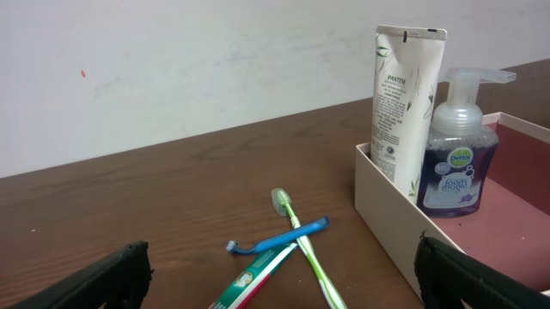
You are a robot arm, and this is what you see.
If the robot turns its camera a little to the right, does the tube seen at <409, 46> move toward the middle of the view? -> Yes.
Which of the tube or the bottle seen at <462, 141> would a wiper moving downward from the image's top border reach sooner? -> The tube.
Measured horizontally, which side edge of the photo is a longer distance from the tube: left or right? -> Left.
